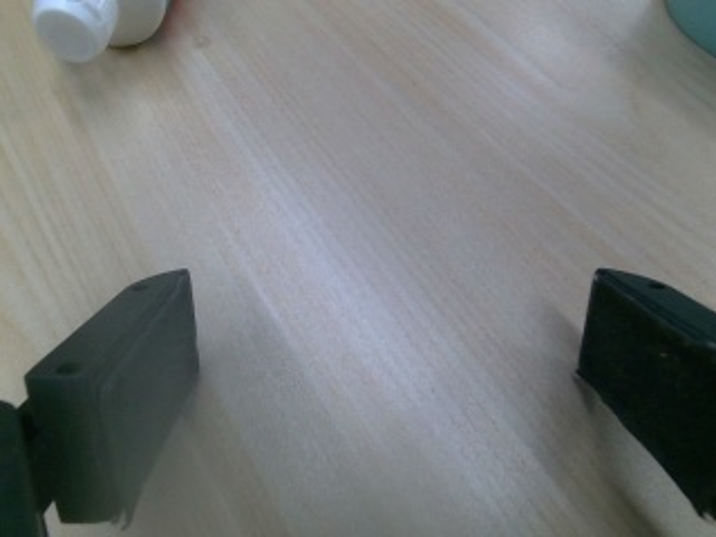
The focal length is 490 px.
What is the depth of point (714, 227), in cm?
12.1
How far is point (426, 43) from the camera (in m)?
0.15
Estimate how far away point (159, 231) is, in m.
0.12
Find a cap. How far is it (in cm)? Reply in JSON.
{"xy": [74, 23], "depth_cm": 12.1}
